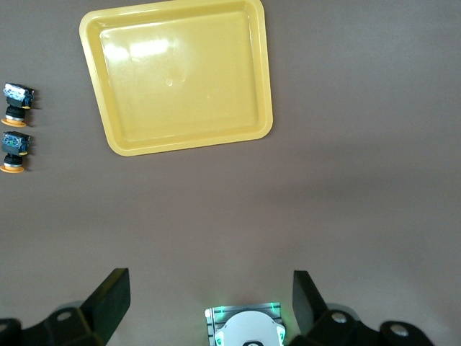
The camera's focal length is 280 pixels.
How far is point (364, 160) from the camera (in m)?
0.616
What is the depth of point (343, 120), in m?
0.587
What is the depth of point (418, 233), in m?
0.677
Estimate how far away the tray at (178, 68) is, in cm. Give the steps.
True span ~ 33.2 cm
Opposite edges: (93, 86), (267, 62)
Span in pixels = sqrt((267 - 93)**2 + (86 - 62)**2) = 176 px
Depth = focal length * true span / span in pixels = 280 * 33.2 / 176 = 52.8 cm
